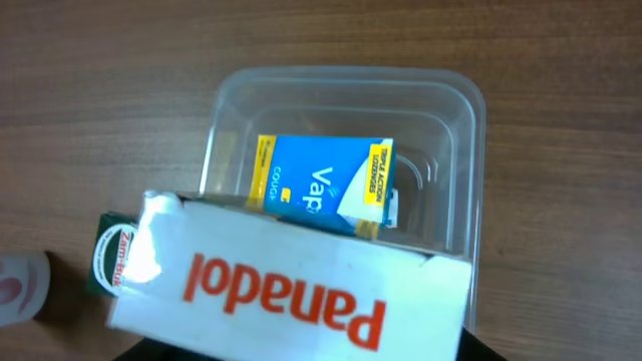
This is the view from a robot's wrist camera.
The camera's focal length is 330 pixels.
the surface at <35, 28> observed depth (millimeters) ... 351
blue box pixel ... <321, 186>
